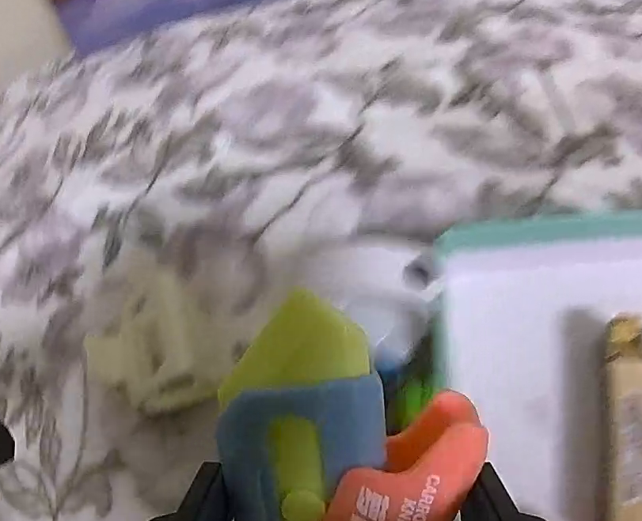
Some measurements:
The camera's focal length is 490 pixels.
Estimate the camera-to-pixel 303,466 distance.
Around 0.094 m.
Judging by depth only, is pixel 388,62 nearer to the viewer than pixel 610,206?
No.
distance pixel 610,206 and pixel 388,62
Around 0.154 m.
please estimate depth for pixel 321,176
Around 0.237 m.
